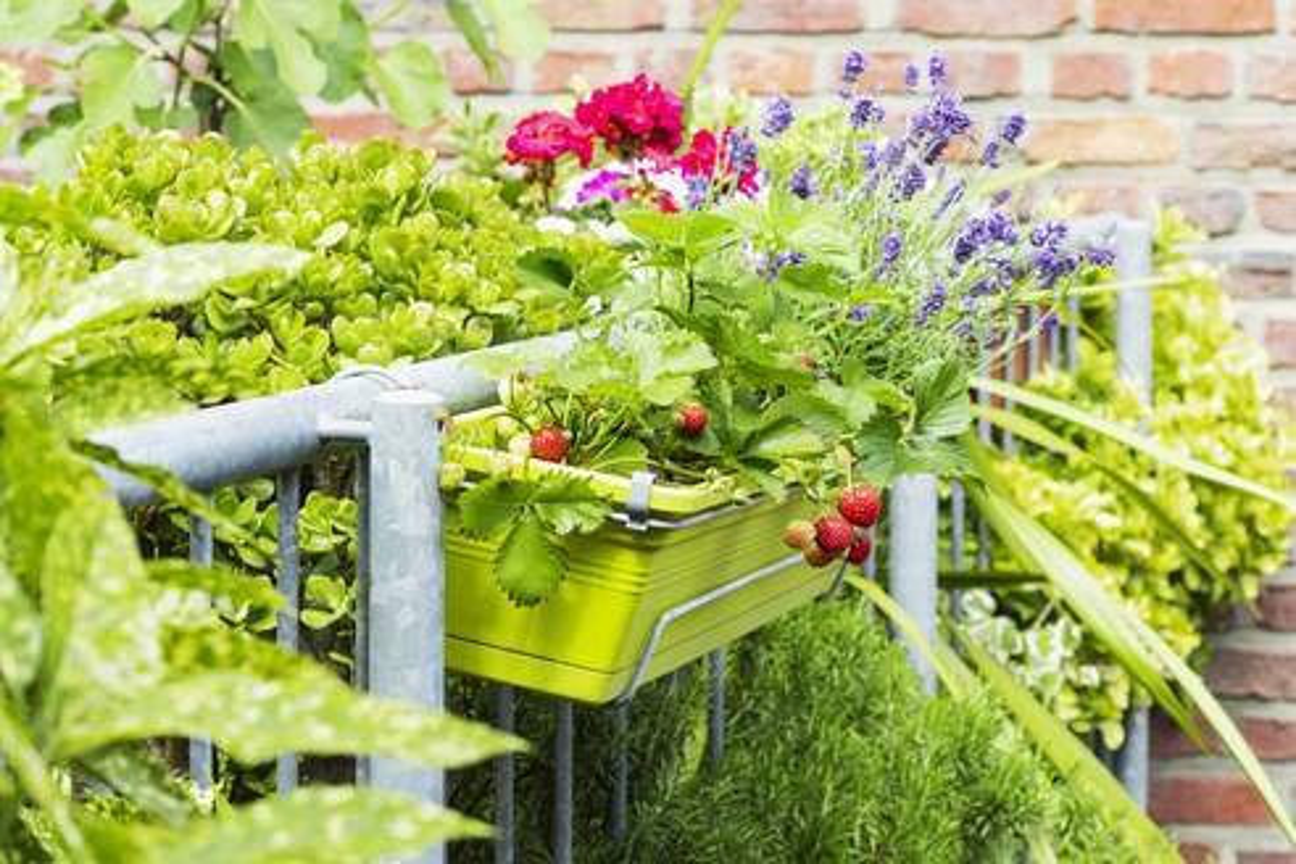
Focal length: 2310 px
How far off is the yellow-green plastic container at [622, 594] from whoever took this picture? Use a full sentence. From where the picture was taken, the yellow-green plastic container at [622, 594] is about 176.0 centimeters away.
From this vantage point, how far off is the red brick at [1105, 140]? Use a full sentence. The red brick at [1105, 140] has a depth from the camera of 340.4 centimeters.
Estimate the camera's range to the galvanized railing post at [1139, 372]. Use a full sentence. Measured from the camera, the galvanized railing post at [1139, 372] is 323.4 centimeters away.
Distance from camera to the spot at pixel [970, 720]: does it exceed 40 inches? Yes
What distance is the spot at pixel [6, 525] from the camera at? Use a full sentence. Along the camera's viewing axis, the spot at pixel [6, 525] is 129.0 centimeters out.
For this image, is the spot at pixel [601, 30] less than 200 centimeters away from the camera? No
